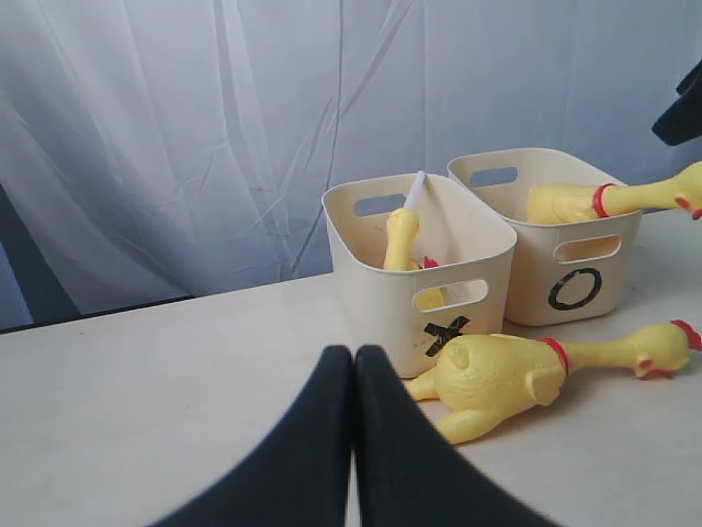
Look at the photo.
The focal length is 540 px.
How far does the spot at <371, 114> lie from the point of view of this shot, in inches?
33 in
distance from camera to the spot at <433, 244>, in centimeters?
76 cm
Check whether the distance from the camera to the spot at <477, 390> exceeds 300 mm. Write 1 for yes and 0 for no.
1
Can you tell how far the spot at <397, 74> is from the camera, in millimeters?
814 mm
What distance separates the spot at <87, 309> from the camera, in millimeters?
1034 mm
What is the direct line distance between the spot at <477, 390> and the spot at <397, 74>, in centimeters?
50 cm
